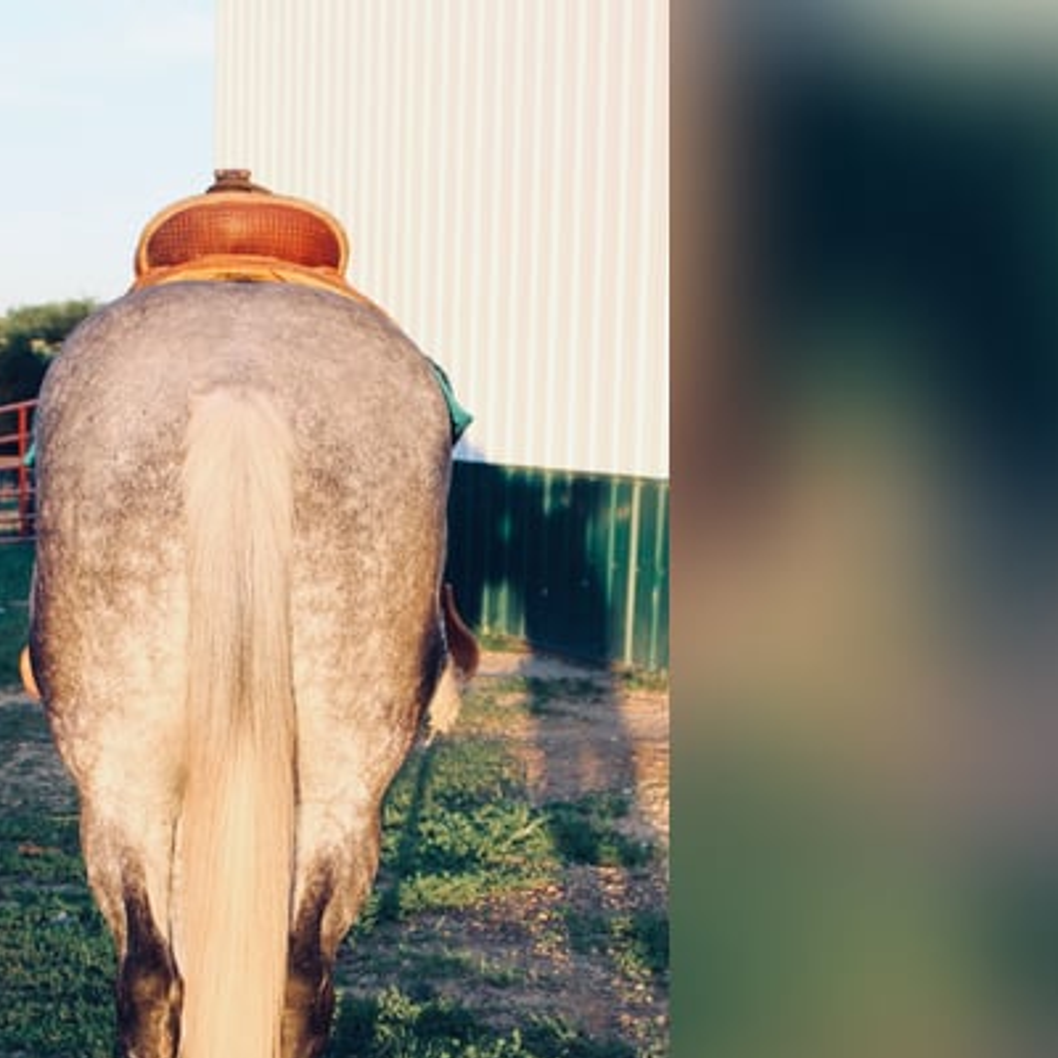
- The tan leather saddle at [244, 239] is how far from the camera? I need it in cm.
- 447.1 centimeters.
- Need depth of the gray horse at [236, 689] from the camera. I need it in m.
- 4.047 meters.
